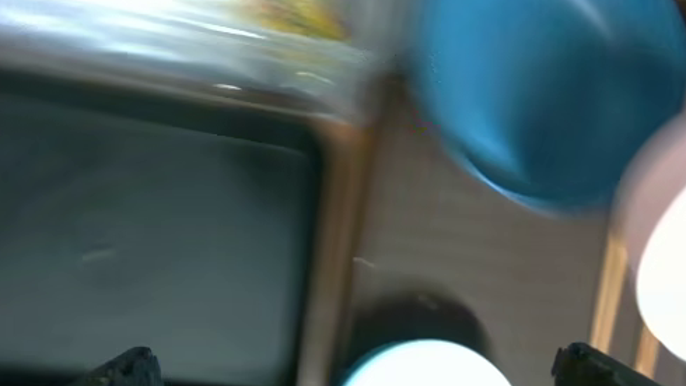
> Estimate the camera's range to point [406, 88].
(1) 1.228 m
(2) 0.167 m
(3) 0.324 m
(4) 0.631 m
(3) 0.324 m
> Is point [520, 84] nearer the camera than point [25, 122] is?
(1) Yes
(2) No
(2) No
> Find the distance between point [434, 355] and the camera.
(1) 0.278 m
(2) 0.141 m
(1) 0.278 m
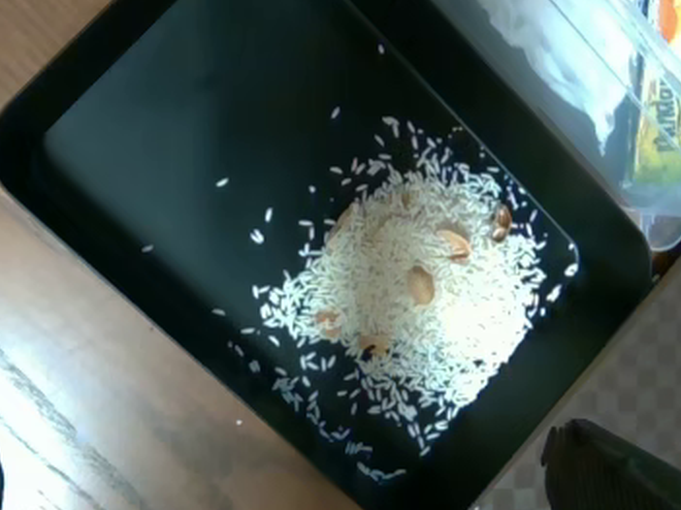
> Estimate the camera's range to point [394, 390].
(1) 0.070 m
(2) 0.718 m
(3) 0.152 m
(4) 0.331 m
(4) 0.331 m
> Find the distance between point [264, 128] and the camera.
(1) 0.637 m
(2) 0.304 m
(2) 0.304 m
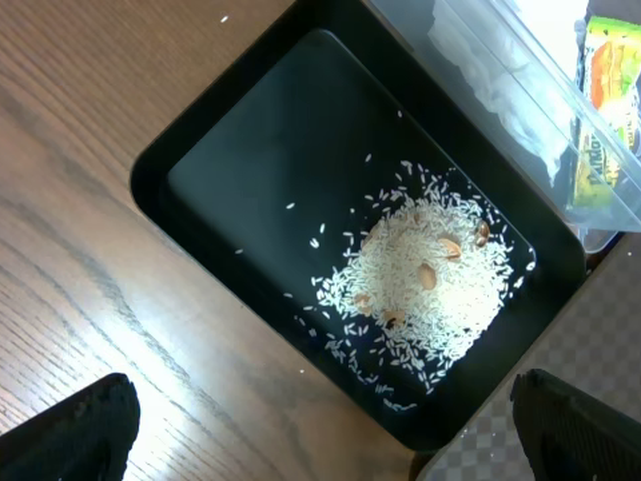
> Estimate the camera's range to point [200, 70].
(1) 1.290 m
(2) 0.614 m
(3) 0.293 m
(3) 0.293 m
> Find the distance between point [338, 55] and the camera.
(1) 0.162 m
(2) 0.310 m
(2) 0.310 m
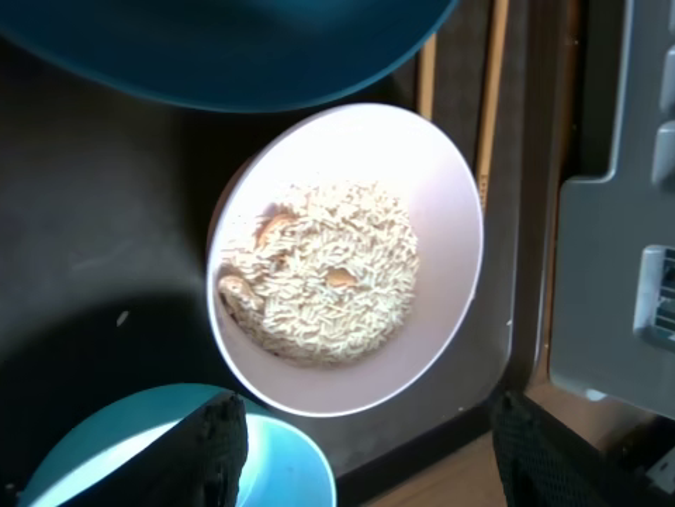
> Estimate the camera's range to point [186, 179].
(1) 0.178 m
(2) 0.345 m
(1) 0.178 m
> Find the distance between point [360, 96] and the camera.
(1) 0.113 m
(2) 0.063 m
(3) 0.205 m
(3) 0.205 m
